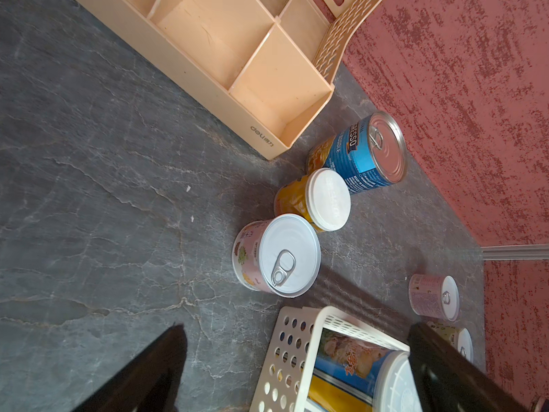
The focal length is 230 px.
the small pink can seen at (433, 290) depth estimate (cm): 43
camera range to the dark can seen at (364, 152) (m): 0.26
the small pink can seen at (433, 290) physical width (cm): 10
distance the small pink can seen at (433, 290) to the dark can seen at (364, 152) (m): 0.32
